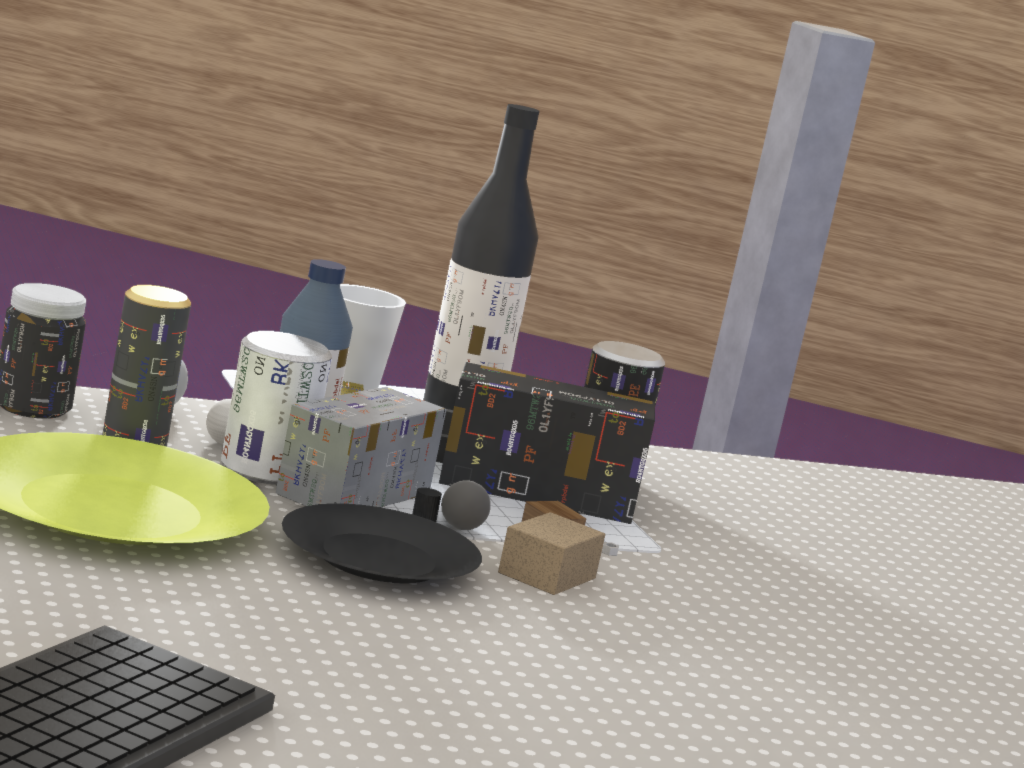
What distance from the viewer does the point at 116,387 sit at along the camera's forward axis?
1725 millimetres

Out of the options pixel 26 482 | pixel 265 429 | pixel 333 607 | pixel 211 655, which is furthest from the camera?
pixel 265 429

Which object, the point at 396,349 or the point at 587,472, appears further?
the point at 396,349

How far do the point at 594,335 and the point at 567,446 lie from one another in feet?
11.369

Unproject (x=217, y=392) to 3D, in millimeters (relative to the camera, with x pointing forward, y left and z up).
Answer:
(4261, 584, -17)

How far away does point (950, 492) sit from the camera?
2.153 m

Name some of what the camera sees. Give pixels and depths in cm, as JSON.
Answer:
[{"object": "box", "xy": [551, 553], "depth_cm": 162.4}, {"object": "can", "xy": [147, 364], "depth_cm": 171.2}]

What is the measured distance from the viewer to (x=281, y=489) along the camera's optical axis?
1714 millimetres

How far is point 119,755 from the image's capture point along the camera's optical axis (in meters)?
1.187

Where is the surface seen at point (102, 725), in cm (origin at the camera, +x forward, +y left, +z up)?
(121.8, 23.2, -19.4)

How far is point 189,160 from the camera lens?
5.381m

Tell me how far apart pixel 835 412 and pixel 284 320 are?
3.493m

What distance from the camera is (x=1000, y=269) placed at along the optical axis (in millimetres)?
5051

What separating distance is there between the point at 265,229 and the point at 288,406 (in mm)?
3710

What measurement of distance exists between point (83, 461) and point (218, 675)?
16.12 inches

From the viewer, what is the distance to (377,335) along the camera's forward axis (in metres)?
1.993

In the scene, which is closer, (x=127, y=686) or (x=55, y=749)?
(x=55, y=749)

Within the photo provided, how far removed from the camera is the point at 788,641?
1635 millimetres
